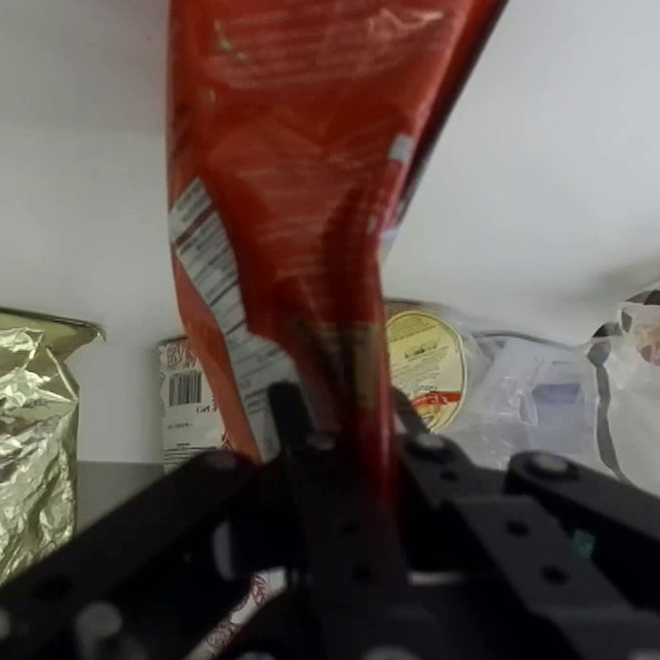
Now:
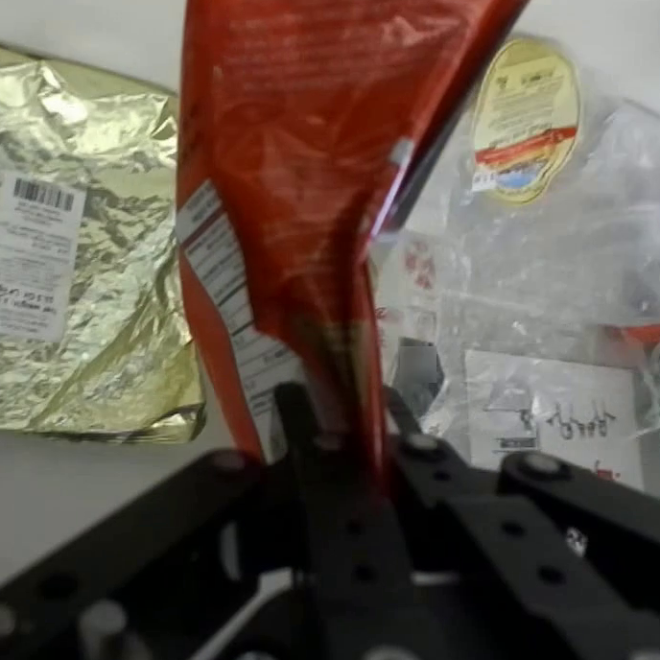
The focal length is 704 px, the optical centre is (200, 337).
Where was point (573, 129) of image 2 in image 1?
[457, 394]
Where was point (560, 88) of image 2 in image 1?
[445, 356]
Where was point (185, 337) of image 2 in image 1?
hidden
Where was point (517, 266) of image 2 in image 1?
hidden
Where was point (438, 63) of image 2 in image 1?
moved
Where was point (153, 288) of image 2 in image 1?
[26, 523]
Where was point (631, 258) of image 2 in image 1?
hidden
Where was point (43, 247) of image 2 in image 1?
out of view
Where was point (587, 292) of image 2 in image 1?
hidden
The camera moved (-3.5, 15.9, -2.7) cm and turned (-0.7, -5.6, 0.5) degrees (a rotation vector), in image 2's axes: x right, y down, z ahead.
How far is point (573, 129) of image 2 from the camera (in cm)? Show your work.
In image 1: (457, 394)
Lens distortion: small
Without the rotation = (457, 394) rotated by (0.7, 5.6, -0.5) degrees = (538, 385)
Disparity in y = 385 - 129 = 256 px
Pixels from centre = 385 - 337 = 48 px
Depth = (focal length * move down - pixels from centre * move ahead) / disparity = (704 * 15.9 - 48 * (-2.7)) / 256 = (11193.6 - (-129.6)) / 256 = 11323.2 / 256 = 44.2 cm
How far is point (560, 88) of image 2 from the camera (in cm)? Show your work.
In image 1: (445, 356)
Lens distortion: small
Without the rotation = (445, 356) rotated by (0.7, 5.6, -0.5) degrees = (525, 345)
Disparity in y = 345 - 88 = 257 px
Pixels from centre = 345 - 337 = 8 px
Depth = (focal length * move down - pixels from centre * move ahead) / disparity = (704 * 15.9 - 8 * (-2.7)) / 257 = (11193.6 - (-21.6)) / 257 = 11215.2 / 257 = 43.6 cm
